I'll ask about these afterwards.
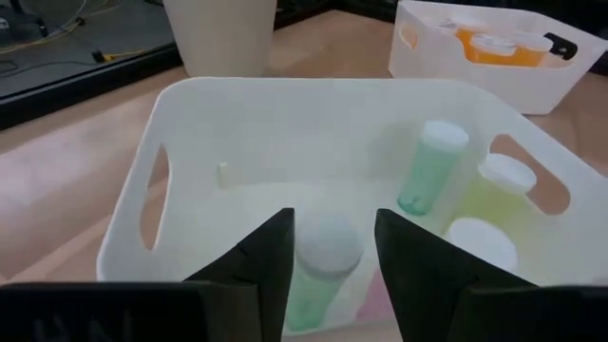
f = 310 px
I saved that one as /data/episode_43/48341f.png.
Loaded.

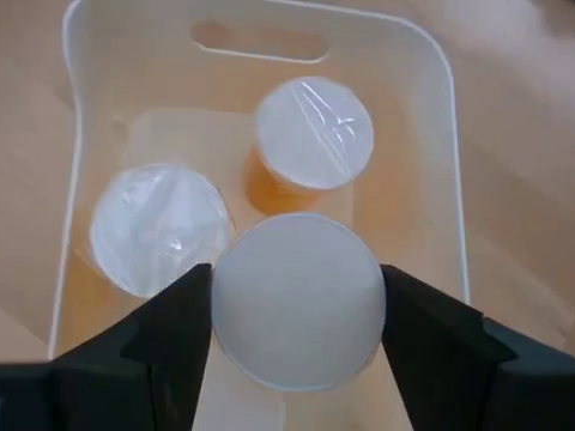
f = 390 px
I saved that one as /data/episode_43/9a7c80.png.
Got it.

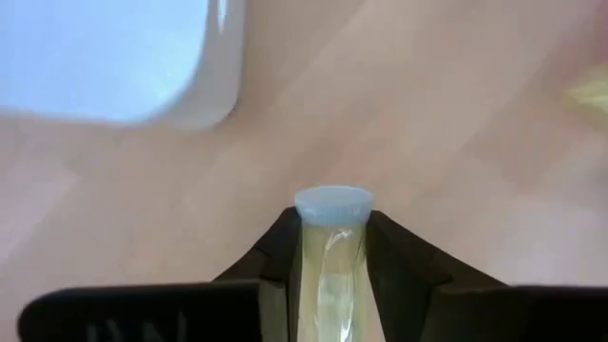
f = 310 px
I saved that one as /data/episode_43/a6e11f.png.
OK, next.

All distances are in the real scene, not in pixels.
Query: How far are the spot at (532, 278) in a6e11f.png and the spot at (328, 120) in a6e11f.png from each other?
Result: about 14.3 centimeters
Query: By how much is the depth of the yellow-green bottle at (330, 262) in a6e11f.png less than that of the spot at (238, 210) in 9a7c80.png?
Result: 10.5 centimeters
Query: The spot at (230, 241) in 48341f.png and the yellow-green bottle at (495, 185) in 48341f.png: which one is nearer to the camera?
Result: the yellow-green bottle at (495, 185) in 48341f.png
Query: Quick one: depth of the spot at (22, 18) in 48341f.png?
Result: about 241.2 centimeters
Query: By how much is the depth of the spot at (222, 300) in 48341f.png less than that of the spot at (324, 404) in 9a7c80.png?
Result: 15.4 centimeters
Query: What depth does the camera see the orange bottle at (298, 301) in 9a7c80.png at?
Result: about 10.0 centimeters
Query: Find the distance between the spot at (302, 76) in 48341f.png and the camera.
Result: about 38.1 centimeters
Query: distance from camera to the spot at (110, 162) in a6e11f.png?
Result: about 16.6 centimeters
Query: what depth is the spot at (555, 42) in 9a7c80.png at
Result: about 28.3 centimeters
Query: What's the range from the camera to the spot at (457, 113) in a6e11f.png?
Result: about 16.6 centimeters
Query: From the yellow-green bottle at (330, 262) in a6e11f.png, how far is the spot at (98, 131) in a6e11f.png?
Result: about 14.7 centimeters
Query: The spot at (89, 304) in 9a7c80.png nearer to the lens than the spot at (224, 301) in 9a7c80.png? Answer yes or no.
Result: no
